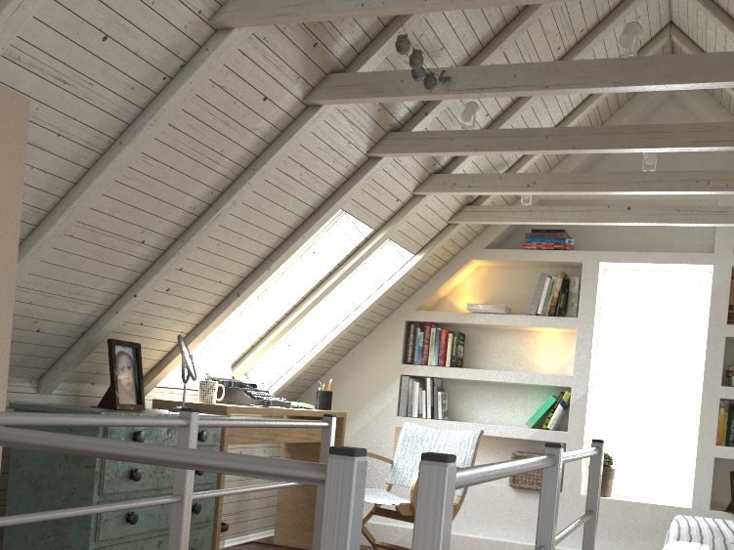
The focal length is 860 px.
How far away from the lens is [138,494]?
3013 millimetres

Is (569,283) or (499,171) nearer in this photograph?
(499,171)

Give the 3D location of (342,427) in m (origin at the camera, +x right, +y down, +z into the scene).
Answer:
(-0.14, 0.85, 4.79)

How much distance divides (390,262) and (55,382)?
2062 millimetres

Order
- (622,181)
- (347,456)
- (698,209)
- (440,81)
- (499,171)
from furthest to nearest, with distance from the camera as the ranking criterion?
(499,171) → (698,209) → (622,181) → (440,81) → (347,456)

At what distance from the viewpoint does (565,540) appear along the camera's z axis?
4.70 m

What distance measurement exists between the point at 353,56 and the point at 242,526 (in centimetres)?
288

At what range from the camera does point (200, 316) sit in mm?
3786

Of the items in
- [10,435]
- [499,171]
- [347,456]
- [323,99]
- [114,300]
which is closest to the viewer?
[347,456]

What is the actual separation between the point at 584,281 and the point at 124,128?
3.05 meters

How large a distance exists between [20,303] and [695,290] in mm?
3676

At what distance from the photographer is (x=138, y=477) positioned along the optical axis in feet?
9.68

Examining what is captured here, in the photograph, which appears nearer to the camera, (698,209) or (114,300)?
(114,300)

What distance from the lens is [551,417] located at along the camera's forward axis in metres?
4.88

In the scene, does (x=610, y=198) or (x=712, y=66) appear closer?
(x=712, y=66)

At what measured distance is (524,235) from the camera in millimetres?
5305

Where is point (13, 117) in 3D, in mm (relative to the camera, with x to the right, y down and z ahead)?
(-852, -372, 2175)

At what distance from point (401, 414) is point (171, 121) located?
290cm

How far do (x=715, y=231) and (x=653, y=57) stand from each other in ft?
8.37

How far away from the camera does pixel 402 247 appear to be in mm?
4834

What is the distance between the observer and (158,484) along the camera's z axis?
3.11 m

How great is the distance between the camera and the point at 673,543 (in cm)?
304

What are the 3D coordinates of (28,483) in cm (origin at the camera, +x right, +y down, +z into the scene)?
(-116, 71, 289)
